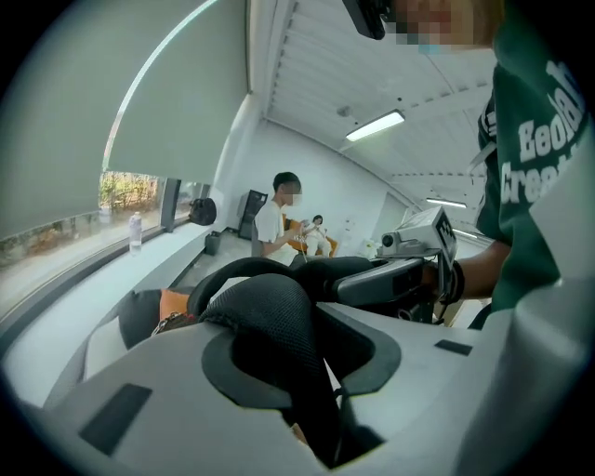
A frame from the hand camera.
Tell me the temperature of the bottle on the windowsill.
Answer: Can't tell from the photo.
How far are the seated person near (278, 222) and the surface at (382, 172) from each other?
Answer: Roughly 4.72 metres.
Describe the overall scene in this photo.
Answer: A fisheye view shows a bright indoor room with a white ribbed ceiling, strip lights and windows partly covered by blinds. Someone in a green top with white lettering stands close by on the right, while other people are further back in the room. Grey and black equipment fills the foreground.
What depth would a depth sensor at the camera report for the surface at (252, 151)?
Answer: Roughly 3.13 metres.
